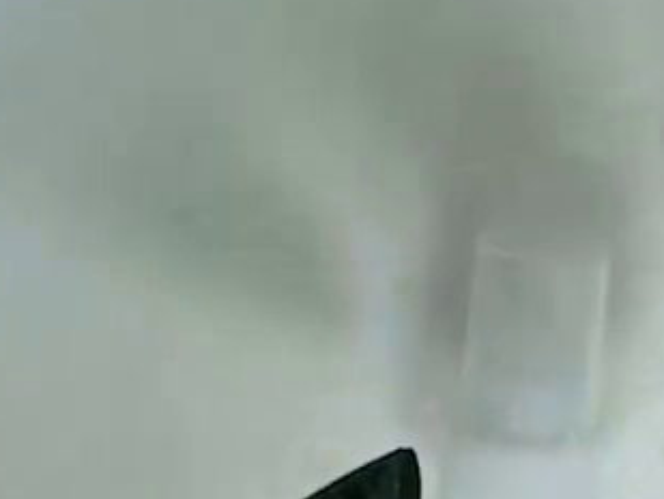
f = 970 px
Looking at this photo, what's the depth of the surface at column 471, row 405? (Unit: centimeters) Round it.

That's 14 centimeters.

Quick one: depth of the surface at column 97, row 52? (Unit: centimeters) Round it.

It's roughly 13 centimeters from the lens.

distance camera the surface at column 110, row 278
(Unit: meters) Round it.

It's roughly 0.14 meters from the lens.

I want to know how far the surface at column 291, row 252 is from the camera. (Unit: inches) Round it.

About 5 inches.

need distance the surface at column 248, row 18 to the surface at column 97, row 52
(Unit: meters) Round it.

About 0.02 meters apart.

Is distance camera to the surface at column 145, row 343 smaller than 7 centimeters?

No.

